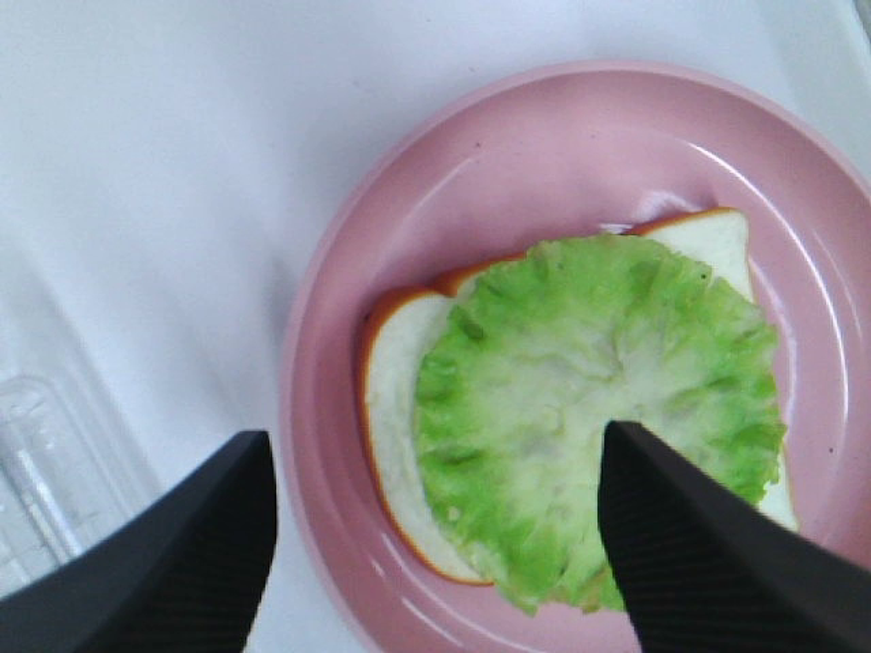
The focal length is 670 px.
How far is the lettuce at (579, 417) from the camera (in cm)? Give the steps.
Real size ≈ 11.3 cm
Opposite edges: (440, 527), (738, 294)
Apparent size = sqrt((738 - 440)^2 + (527 - 294)^2) = 378 px
Depth = focal length * real size / apparent size = 670 * 11.3 / 378 = 20.0 cm
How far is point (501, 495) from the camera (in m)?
0.20
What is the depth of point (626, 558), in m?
0.11
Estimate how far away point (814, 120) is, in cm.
24.8
